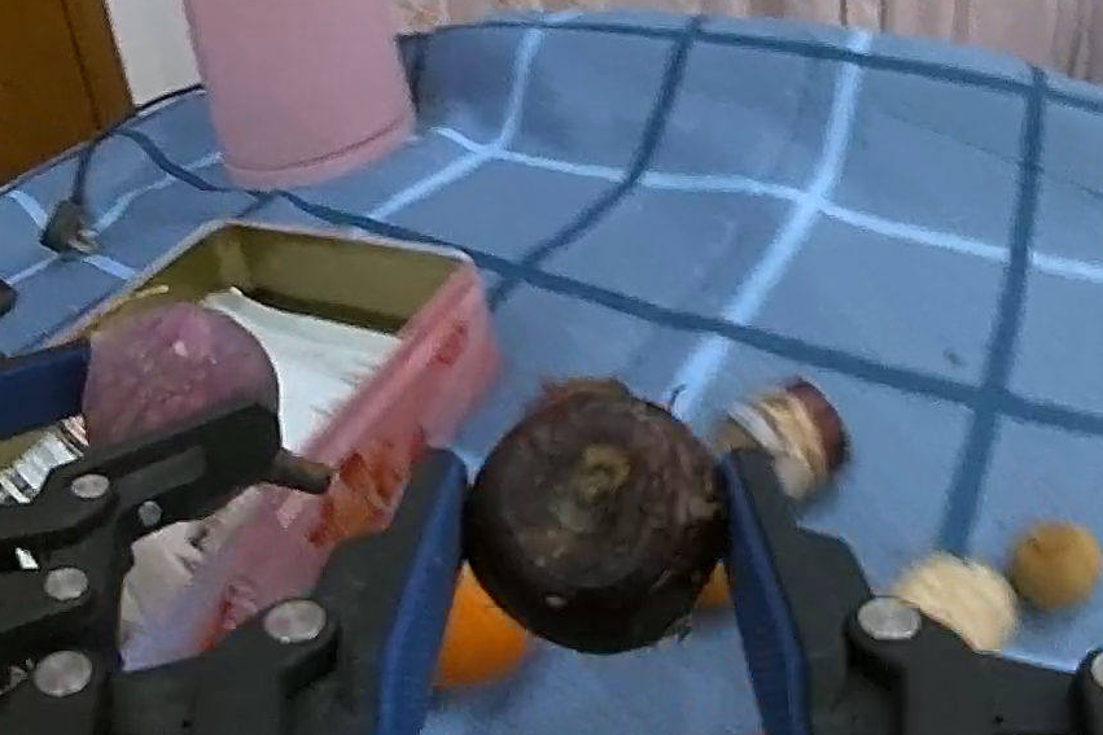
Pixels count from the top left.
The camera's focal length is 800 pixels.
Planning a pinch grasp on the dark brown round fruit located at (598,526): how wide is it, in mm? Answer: About 37 mm.
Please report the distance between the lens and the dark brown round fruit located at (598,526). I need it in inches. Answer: About 4.1 in.
